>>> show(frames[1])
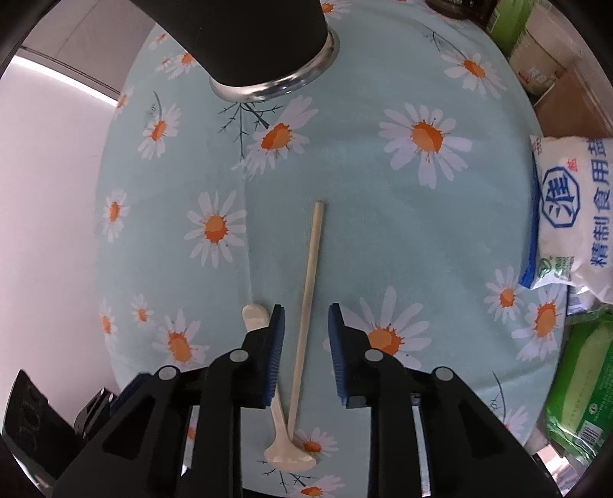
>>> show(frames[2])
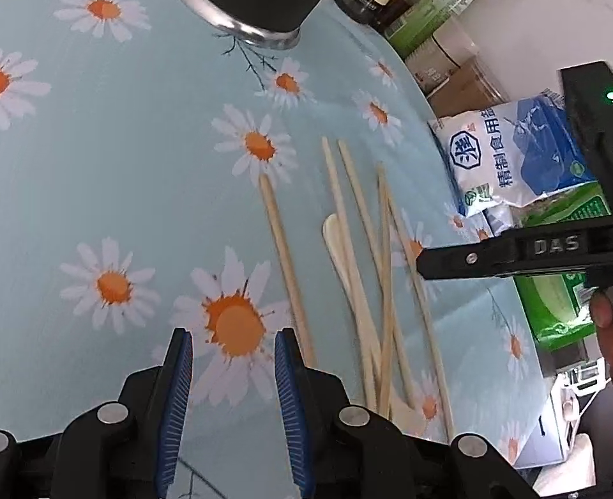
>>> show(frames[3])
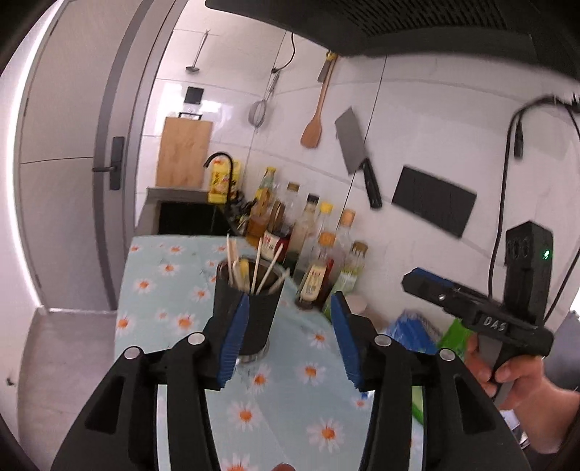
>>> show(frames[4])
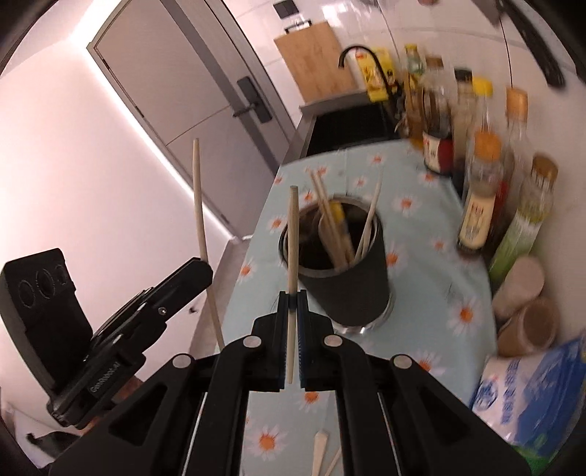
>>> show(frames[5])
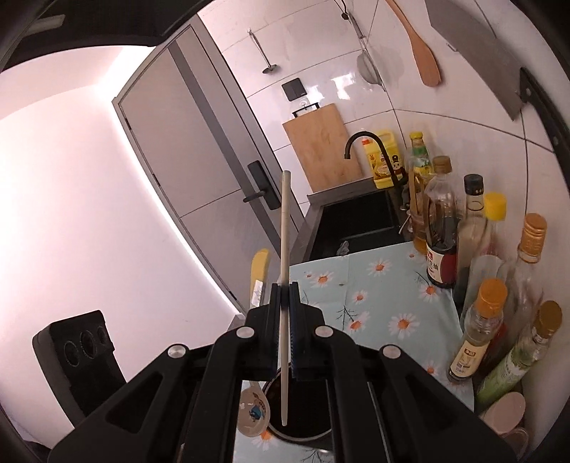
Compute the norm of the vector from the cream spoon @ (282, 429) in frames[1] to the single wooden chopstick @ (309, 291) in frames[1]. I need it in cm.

Roughly 11.1 cm in a straight line.

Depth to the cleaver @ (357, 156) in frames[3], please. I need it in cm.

I'd say 50.8 cm.

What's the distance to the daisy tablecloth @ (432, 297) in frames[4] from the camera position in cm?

Around 27.6 cm.

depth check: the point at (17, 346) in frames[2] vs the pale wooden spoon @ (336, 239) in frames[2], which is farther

It would be the pale wooden spoon @ (336, 239) in frames[2].

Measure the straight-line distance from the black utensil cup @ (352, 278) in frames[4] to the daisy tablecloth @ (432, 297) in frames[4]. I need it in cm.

Looks like 17.9 cm.

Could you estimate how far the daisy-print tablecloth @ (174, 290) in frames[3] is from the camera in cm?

47.0 cm from the camera.

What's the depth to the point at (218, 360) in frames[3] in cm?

Approximately 7.0 cm.

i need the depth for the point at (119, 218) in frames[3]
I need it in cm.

95.8 cm or so.

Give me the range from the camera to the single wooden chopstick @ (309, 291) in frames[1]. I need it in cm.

I'd estimate 13.9 cm.

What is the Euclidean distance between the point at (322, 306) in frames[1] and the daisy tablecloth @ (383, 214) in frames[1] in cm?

It's about 6.5 cm.

